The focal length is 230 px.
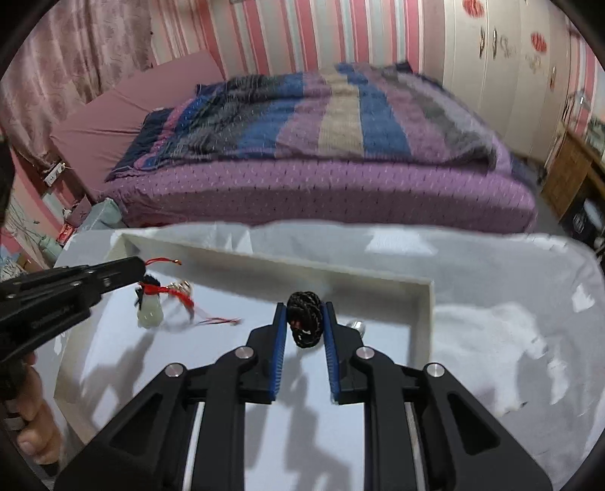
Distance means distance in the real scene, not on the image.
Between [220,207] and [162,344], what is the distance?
0.77 m

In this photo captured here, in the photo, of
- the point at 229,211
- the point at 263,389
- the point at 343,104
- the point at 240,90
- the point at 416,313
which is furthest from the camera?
the point at 240,90

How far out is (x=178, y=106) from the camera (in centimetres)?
113.2

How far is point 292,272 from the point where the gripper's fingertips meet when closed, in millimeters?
52

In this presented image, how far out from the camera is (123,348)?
17.0 cm

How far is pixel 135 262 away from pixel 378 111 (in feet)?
3.61

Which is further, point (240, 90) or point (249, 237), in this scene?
point (240, 90)

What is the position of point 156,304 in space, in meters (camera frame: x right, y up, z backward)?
(-0.140, -0.054, -0.187)

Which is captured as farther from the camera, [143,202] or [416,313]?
[143,202]

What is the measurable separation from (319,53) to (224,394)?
2652mm

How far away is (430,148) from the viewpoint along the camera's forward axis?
0.68 m

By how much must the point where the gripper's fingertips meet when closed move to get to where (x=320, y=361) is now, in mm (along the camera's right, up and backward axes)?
(12, -47, -29)

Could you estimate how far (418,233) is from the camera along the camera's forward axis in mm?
219

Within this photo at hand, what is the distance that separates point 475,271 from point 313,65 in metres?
2.57

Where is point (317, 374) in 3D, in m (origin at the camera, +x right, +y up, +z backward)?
(0.011, -0.092, -0.153)

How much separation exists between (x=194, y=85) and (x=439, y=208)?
2255mm

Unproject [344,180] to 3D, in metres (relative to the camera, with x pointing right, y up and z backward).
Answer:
(0.134, 0.219, -0.722)

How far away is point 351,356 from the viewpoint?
0.07 metres

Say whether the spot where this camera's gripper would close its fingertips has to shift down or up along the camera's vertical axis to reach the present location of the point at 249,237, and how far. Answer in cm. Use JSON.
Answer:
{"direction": "up", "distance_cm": 4.7}

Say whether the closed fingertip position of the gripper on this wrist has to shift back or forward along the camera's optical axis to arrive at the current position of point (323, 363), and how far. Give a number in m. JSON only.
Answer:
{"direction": "forward", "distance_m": 0.028}

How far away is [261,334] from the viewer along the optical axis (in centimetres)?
9.0

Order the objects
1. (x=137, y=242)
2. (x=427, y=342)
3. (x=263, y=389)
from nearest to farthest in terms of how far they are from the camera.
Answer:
(x=263, y=389), (x=427, y=342), (x=137, y=242)

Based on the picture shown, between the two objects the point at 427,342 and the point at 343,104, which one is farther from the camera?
the point at 343,104

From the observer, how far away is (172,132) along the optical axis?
109.6cm

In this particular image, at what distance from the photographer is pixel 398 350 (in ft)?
0.51

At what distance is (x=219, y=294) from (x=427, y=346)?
0.17 m

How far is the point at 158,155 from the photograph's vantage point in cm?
97.4
